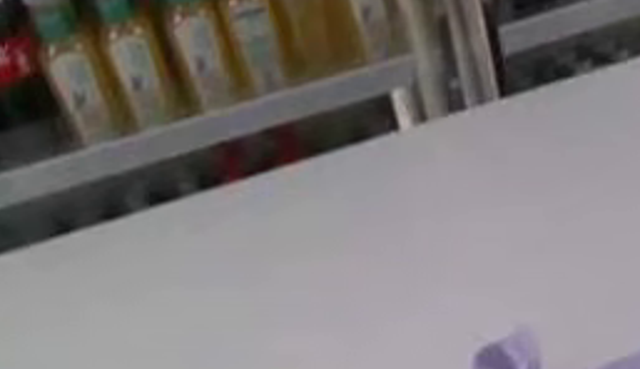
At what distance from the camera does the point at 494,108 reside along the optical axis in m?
0.55

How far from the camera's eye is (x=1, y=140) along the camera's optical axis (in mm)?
1048

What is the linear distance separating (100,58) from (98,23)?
42 mm

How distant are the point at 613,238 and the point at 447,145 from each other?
0.17 m

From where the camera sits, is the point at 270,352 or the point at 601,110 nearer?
the point at 270,352

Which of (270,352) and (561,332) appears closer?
(561,332)

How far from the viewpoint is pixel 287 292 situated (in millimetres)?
391

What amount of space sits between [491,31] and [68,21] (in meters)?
0.49

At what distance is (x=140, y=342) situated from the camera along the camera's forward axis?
385 mm

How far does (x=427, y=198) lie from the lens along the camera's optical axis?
17.61 inches

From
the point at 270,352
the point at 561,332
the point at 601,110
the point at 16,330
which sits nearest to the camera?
the point at 561,332

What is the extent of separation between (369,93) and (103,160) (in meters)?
0.33

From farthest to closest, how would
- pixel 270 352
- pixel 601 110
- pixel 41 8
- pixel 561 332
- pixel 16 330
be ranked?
pixel 41 8
pixel 601 110
pixel 16 330
pixel 270 352
pixel 561 332

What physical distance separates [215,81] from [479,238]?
71.9cm

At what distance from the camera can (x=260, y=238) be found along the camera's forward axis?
457 mm

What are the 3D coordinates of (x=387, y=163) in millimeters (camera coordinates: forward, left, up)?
(510, -43, 13)

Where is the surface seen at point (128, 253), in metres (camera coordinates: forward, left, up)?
(0.484, 0.104, -0.039)

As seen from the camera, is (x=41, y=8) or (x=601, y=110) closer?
(x=601, y=110)

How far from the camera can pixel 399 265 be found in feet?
1.26

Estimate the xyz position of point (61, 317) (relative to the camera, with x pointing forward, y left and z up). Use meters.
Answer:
(0.432, 0.126, -0.067)

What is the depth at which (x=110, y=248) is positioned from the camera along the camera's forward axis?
500 mm

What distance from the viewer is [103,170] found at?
3.469 feet

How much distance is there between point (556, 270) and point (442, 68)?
2.389 feet
